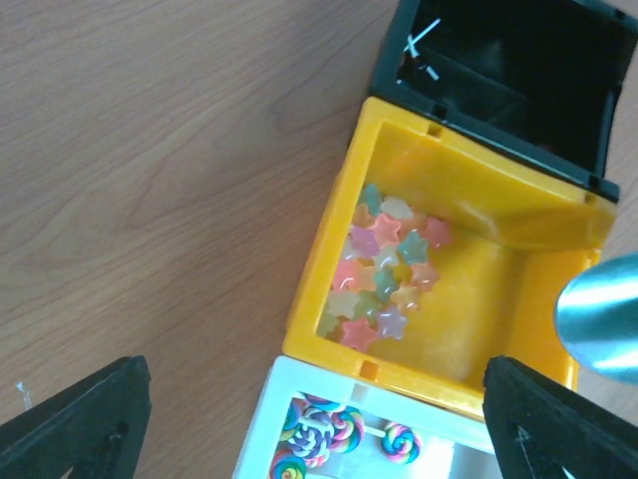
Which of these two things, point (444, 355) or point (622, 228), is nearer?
point (444, 355)

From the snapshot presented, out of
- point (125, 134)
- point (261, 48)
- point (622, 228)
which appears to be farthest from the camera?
point (622, 228)

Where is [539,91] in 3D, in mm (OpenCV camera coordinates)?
(166, -111, 286)

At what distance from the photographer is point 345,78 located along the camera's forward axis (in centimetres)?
26.4

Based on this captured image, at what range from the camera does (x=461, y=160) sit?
0.188 m

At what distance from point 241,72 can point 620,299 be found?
0.236m

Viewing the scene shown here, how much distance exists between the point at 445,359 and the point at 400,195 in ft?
0.350

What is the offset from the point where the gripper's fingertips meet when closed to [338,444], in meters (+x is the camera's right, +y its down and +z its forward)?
(0.012, 0.074, 0.111)

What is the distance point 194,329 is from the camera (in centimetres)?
21.5

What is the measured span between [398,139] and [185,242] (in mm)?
128

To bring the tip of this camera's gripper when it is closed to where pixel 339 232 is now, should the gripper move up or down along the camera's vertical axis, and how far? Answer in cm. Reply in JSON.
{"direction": "up", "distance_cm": 3.8}

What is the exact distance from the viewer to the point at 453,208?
0.782ft

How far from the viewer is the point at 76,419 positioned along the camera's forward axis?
0.222 feet

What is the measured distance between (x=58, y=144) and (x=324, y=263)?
16.9 cm

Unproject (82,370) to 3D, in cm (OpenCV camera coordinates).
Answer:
(-12.0, 6.6, 19.9)

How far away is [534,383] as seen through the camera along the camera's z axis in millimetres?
75

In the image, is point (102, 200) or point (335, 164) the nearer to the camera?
point (102, 200)

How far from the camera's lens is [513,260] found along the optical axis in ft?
0.876

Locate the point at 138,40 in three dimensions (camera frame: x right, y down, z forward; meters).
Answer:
(-0.108, -0.123, 0.235)

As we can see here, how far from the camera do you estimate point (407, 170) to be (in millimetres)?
211

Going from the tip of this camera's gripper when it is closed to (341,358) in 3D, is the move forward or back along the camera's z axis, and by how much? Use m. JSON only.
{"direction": "forward", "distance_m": 0.056}

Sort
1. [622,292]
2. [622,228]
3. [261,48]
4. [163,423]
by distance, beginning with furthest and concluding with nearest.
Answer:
[622,228] > [261,48] > [163,423] > [622,292]

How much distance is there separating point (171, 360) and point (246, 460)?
0.089 m

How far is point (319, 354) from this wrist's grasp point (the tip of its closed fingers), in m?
0.055

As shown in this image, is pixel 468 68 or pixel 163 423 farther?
pixel 468 68

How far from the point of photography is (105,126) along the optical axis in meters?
0.222

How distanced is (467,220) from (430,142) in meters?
0.085
